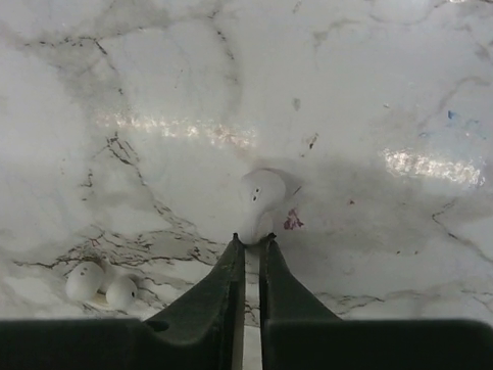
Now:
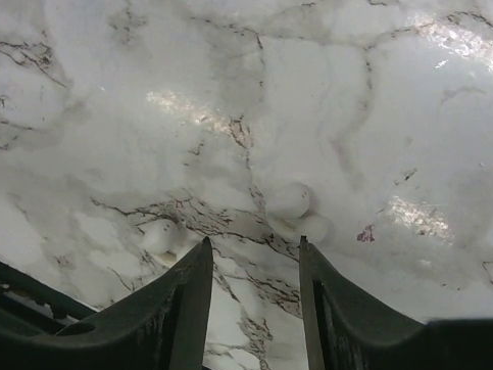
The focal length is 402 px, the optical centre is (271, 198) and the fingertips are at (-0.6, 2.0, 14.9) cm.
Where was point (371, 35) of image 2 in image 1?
out of view
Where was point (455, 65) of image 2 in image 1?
[314, 1]
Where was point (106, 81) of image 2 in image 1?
out of view
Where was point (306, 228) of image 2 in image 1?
[228, 231]
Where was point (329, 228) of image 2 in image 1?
[251, 225]
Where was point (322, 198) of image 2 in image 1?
[230, 195]
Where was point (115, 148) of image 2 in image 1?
[13, 203]
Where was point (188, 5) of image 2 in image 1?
[17, 32]
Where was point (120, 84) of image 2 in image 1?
out of view
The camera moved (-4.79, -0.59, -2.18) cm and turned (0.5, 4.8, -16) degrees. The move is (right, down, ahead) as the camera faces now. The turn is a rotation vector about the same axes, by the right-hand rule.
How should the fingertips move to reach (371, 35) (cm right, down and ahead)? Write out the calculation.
Match in image 1: out of view, so can't triangulate
Estimated depth: about 14.5 cm
Right of the camera = (x - centre x) * depth / focal length = (371 - 271) * 14.5 / 402 = 3.6 cm
Down from the camera = (y - centre y) * depth / focal length = (35 - 198) * 14.5 / 402 = -5.9 cm
From the fingertips = (right, down, depth) - fingertips = (3.6, -5.9, 14.5) - (-0.6, 2.0, 14.9) = (4.2, -7.9, -0.4) cm
Is that point where the fingertips would close? no
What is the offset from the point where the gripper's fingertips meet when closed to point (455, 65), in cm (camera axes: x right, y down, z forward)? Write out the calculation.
Match in image 1: (314, 1)
Lens distortion: small
With the camera's turn undone = (314, 1) rotated by (-0.5, -4.8, 16) degrees = (332, 22)
Disparity in x = 332 - 455 = -123 px
Pixels from centre = 332 - 271 = 61 px
Depth = (focal length * move right - pixels from centre * move ahead) / disparity = (402 * (-4.79) - 61 * (-2.18)) / (-123) = (-1925.58 - (-132.98)) / (-123) = -1792.6 / (-123) = 14.6 cm
Right of the camera = (x - centre x) * depth / focal length = (455 - 271) * 14.6 / 402 = 6.7 cm
Down from the camera = (y - centre y) * depth / focal length = (65 - 198) * 14.6 / 402 = -4.8 cm
From the fingertips = (right, down, depth) - fingertips = (6.7, -4.8, 14.6) - (-0.6, 2.0, 14.9) = (7.3, -6.8, -0.3) cm
Is that point where the fingertips would close? no
